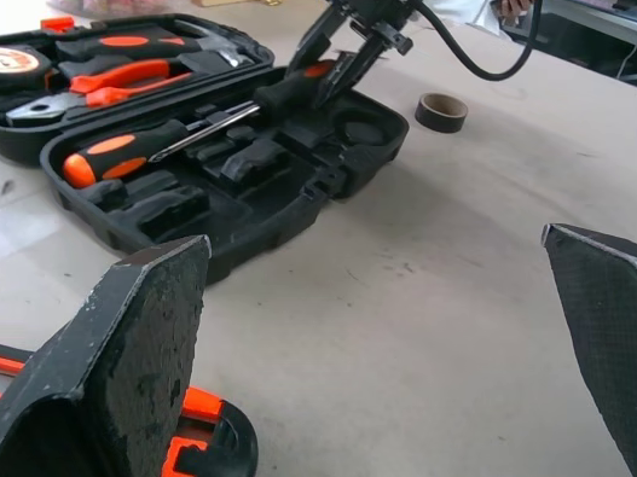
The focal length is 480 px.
What's the camera depth reading for pixel column 348, row 141?
A: 1.194 meters
B: 0.191 meters
C: 0.647 meters
D: 0.351 meters

D

Pick the nearer of the knife at pixel column 233, row 455 and pixel column 69, row 219.
A: the knife at pixel column 233, row 455
B: pixel column 69, row 219

A

Estimate how far from the lens pixel column 63, row 290 is.
A: 0.401 meters
B: 0.237 meters

B

